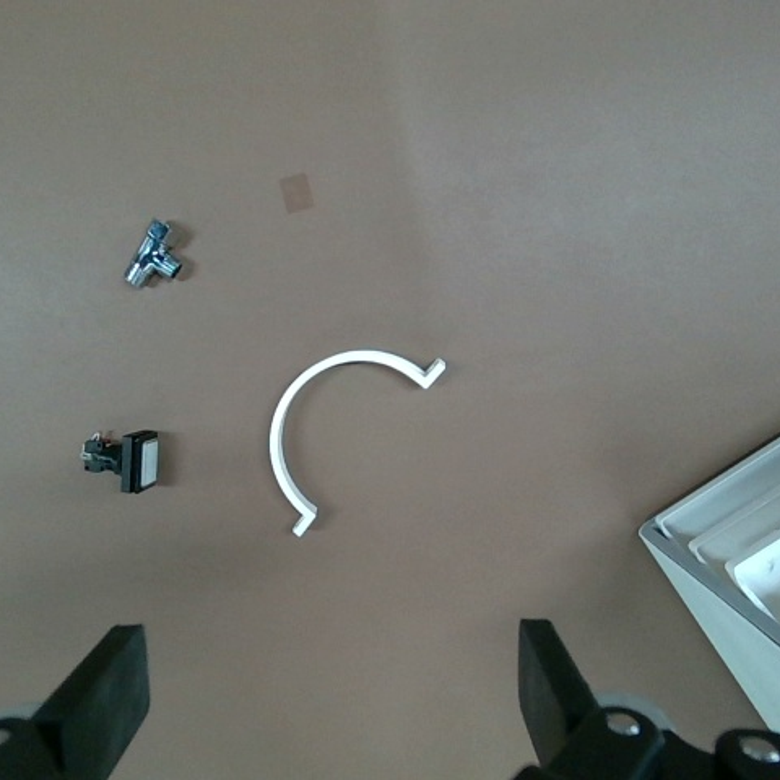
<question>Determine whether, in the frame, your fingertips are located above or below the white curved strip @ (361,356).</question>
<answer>Below.</answer>
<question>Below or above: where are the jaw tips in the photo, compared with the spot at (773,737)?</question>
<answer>Above.</answer>
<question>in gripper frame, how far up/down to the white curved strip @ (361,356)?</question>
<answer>6.3 centimeters up.</answer>
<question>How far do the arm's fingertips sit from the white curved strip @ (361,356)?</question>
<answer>39.6 centimeters.</answer>
